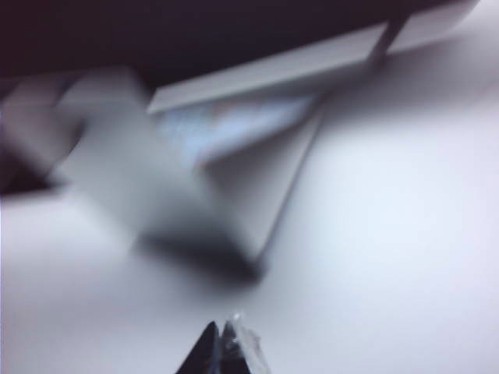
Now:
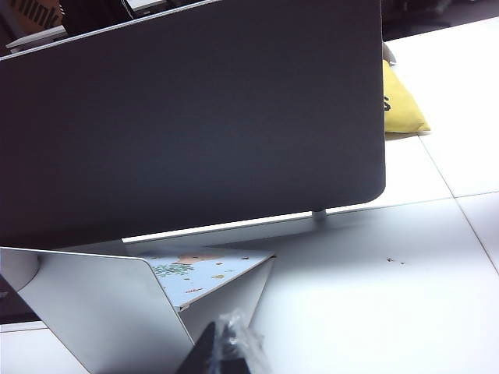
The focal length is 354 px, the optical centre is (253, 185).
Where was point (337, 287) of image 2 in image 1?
[412, 125]
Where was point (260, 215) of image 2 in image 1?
[309, 44]
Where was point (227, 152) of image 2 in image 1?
out of view
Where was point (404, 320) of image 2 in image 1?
out of view
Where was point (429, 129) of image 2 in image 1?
out of view
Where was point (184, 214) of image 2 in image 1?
[216, 55]
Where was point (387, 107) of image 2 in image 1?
out of view
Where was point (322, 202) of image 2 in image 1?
[395, 14]
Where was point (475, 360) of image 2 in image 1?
out of view
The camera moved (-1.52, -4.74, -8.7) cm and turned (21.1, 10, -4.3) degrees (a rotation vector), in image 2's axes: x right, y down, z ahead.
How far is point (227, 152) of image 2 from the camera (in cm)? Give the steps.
Same point in image 1: out of view, so can't triangulate
Depth ≈ 48.5 cm
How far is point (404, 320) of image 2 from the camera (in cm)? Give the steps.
Same point in image 1: out of view, so can't triangulate
Depth ≈ 41.9 cm
